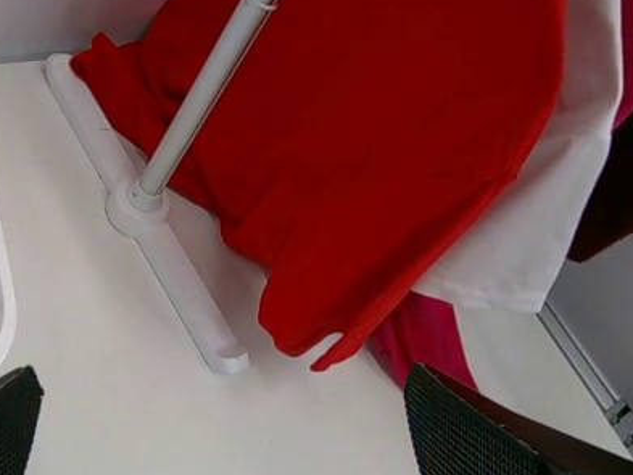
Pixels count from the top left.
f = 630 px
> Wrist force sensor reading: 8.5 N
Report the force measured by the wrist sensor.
The wrist sensor measures a force of 8.5 N.
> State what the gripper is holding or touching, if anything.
The gripper does not appear to be holding anything.
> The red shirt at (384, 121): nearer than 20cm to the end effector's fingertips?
nope
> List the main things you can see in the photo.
Red, white and pink cloth, a white stand, gripper fingers
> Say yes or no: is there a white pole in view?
Yes, there is.
